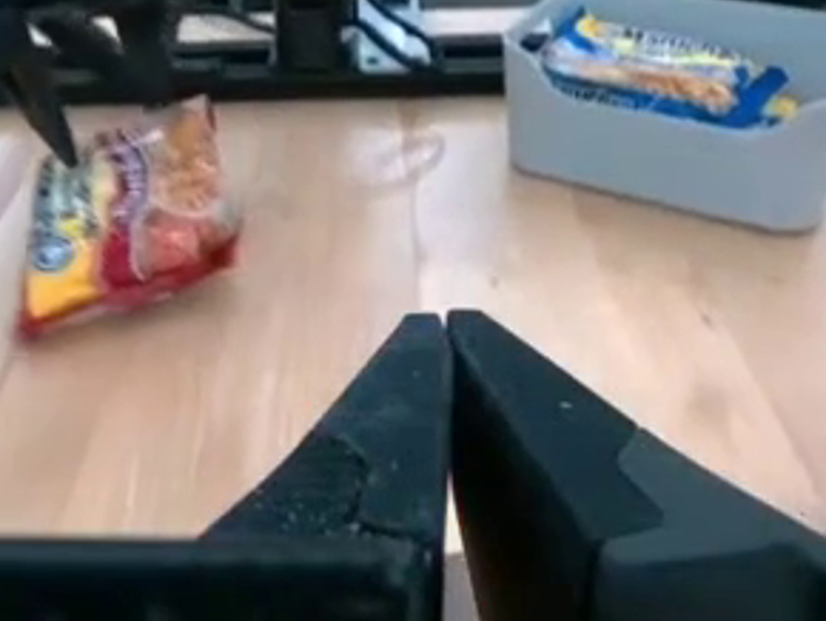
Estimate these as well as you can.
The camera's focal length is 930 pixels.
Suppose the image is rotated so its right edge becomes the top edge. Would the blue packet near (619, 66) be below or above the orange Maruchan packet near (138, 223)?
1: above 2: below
1

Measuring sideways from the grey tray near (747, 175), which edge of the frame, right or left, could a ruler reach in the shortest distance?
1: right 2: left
1

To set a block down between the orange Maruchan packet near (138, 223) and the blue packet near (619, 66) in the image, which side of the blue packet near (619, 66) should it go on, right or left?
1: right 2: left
2

